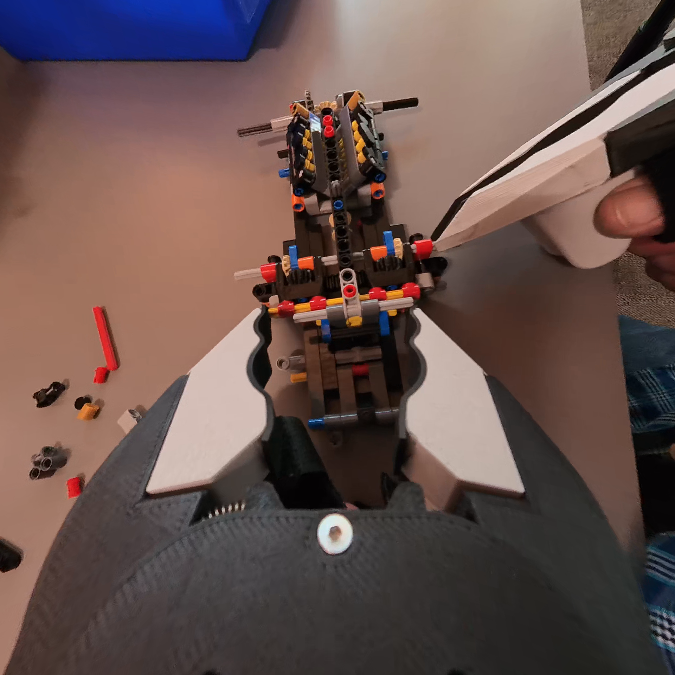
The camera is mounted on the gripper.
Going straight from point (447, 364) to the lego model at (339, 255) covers 7.6 centimetres.
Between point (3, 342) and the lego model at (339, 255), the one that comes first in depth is the lego model at (339, 255).
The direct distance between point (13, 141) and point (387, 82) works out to 33.4 centimetres.
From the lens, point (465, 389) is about 8.4 centimetres away.
